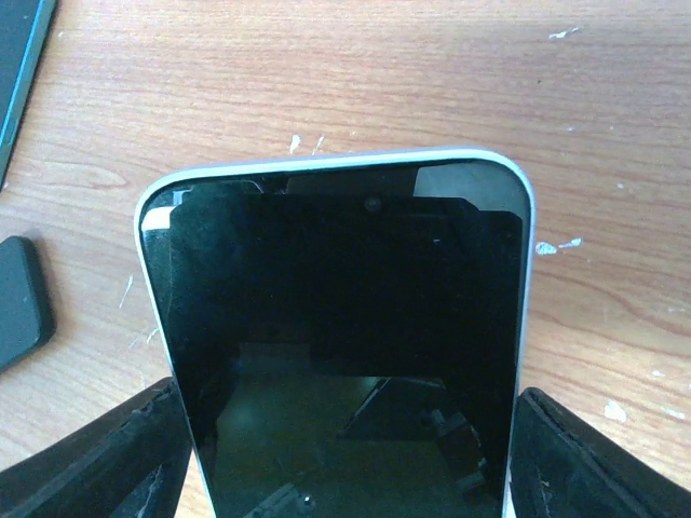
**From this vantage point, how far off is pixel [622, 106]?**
14.7 cm

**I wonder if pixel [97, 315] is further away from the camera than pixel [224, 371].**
Yes

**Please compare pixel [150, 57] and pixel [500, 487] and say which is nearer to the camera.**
Pixel [500, 487]

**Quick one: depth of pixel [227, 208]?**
7.6 cm

